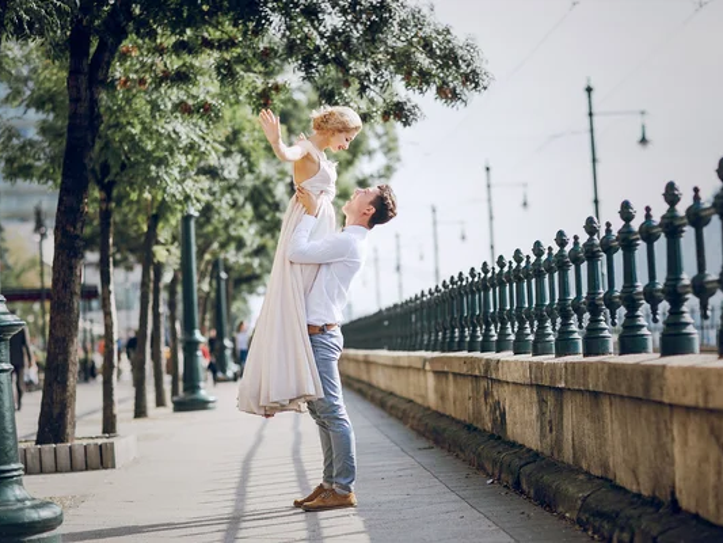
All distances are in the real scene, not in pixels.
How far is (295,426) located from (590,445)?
10.1 m

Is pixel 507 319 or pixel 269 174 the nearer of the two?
pixel 507 319

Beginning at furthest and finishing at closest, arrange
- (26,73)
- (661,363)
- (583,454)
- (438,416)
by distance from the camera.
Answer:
1. (26,73)
2. (438,416)
3. (583,454)
4. (661,363)

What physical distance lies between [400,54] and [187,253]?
968 centimetres

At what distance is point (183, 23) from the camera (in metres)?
12.0

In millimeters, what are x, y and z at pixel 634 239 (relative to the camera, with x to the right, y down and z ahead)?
(1336, -156, 6281)

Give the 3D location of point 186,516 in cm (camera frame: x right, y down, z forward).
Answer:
(-106, 149, 778)

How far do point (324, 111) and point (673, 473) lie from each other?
133 inches

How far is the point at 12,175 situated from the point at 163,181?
9.57ft

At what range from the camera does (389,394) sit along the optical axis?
18.8 metres

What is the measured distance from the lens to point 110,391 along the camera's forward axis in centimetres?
1557

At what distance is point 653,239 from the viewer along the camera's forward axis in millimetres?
5867

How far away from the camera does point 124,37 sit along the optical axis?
11870 mm

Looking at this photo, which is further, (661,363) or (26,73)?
(26,73)

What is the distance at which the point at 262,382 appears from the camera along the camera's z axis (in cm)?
730

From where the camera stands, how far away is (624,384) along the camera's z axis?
5.74 meters

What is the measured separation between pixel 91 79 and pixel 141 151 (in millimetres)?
4304

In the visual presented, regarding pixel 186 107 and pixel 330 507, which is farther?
pixel 186 107

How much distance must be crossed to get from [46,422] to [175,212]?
857 centimetres

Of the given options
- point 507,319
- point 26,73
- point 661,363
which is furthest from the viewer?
point 26,73

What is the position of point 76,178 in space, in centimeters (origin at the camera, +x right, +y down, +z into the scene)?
(-252, -82, 1132)

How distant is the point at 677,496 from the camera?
204 inches

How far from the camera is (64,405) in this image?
37.3ft
